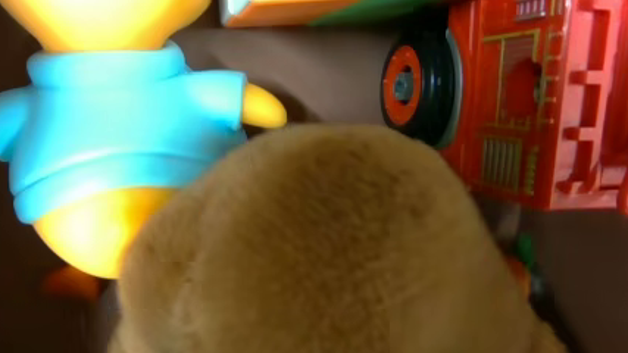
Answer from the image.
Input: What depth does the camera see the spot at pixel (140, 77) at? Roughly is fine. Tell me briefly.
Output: I'd say 0.10 m.
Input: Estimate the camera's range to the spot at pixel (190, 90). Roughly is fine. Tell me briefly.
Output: Estimated at 0.11 m.
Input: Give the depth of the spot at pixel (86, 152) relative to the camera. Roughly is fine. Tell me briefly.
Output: Approximately 0.10 m.
